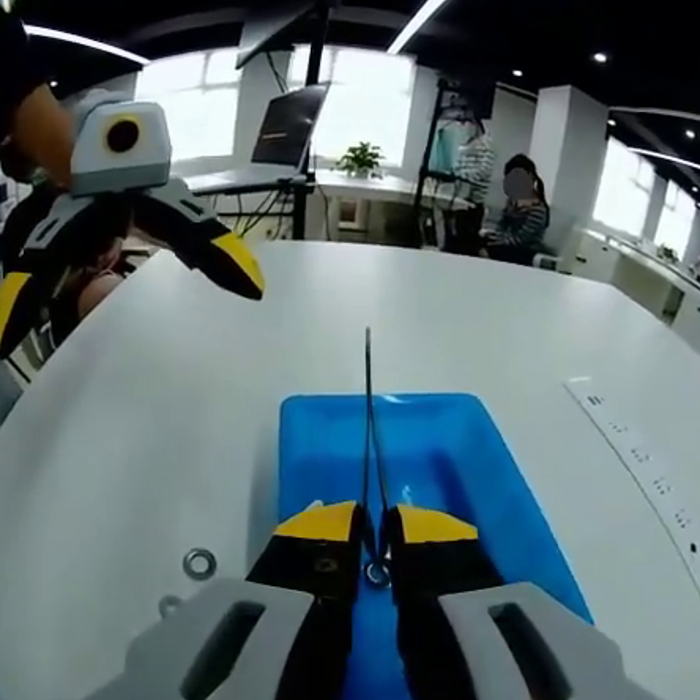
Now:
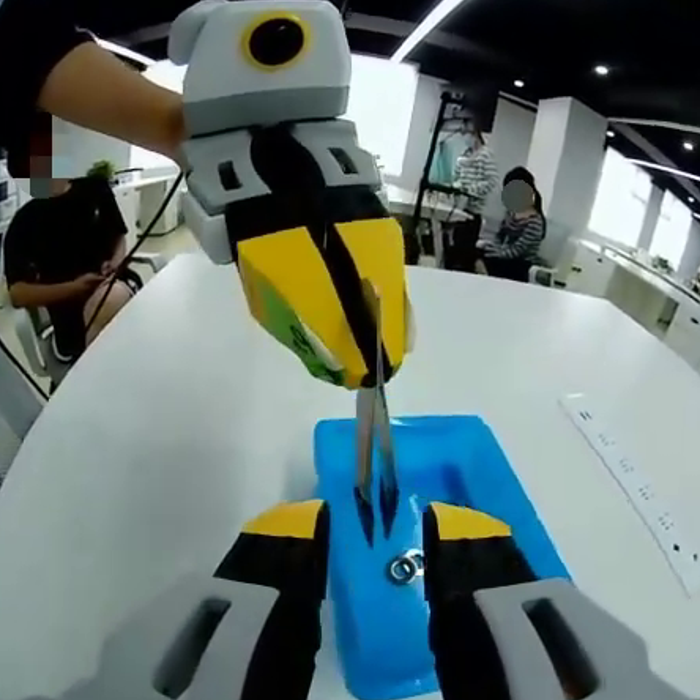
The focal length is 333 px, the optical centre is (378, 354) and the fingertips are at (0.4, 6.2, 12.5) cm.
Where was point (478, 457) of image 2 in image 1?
[472, 441]
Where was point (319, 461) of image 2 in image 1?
[286, 439]
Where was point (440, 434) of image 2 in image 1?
[431, 413]
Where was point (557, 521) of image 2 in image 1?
[562, 514]
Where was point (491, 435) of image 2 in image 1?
[487, 417]
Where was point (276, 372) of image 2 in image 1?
[260, 349]
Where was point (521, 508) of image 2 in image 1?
[520, 499]
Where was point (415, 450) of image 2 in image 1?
[402, 430]
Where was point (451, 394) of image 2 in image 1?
[447, 373]
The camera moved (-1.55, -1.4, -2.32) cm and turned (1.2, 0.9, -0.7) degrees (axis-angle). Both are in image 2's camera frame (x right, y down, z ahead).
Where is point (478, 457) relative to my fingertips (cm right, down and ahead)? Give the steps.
In image 1: (472, 441)
Lens distortion: too large to triangulate
Depth by eye ≈ 22.3 cm
Right of the camera ≈ 7.1 cm
Down from the camera ≈ 7.4 cm
Offset = (right, down, depth) - fingertips = (7.1, 7.4, 22.3) - (0.4, 6.2, 12.5) = (6.7, 1.2, 9.8) cm
Would closing now pinch that exact spot? no
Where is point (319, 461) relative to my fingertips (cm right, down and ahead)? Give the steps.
In image 1: (286, 439)
Lens distortion: small
With the camera's turn undone = (286, 439) rotated by (-1.2, -0.9, 0.7) degrees = (279, 446)
Shift in x = 279 - 319 = -40 px
Pixels from centre = 279 - 378 = -99 px
Depth = (focal length × move right - pixels from centre × move ahead) / shift = (333 × (-1.55) - (-99) × (-2.32)) / (-40) = (-516.15 - 229.68) / (-40) = -745.83 / (-40) = 18.6 cm
Right of the camera ≈ -3.5 cm
Down from the camera ≈ 6.2 cm
Offset = (right, down, depth) - fingertips = (-3.5, 6.2, 18.6) - (0.4, 6.2, 12.5) = (-3.9, 0.0, 6.1) cm
Would closing now pinch that exact spot? no
